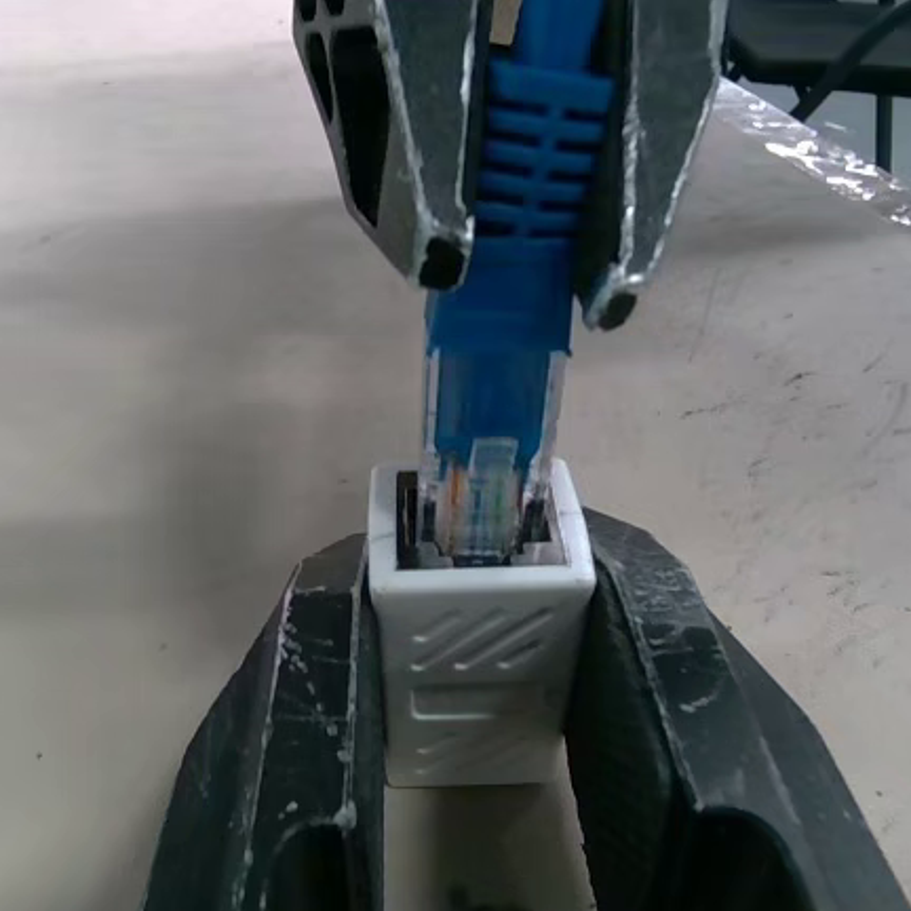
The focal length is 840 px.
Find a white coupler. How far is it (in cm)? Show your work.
Position in the image: (477, 665)
Endpoints: (379, 628), (585, 620)
Size in pixels = sqrt((585 - 379)**2 + (628 - 620)**2) = 206 px
Physical size ~ 1.9 cm
Depth = focal length * physical size / size in pixels = 840 * 1.9 / 206 = 7.7 cm
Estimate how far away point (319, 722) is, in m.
0.064
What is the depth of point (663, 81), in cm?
6.5
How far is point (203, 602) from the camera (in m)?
0.114
